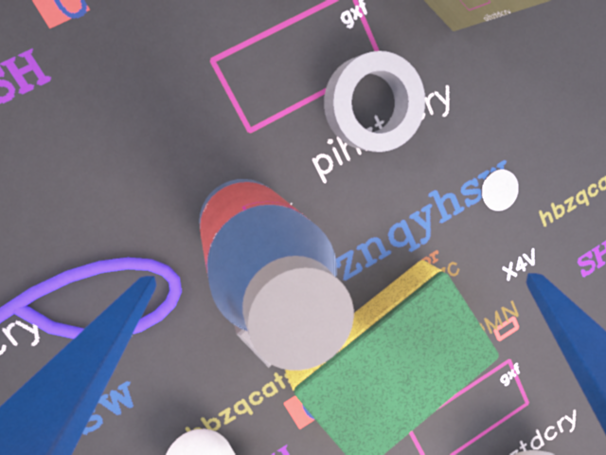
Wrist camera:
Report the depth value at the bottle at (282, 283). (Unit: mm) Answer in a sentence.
In camera coordinates, the bottle at (282, 283) has a depth of 140 millimeters.

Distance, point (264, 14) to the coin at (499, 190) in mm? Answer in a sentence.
A string stretched from point (264, 14) to the coin at (499, 190) would measure 171 millimeters.

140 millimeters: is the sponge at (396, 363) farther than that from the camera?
Yes.

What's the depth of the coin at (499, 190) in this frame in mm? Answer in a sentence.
From where the picture was taken, the coin at (499, 190) is about 312 millimeters away.

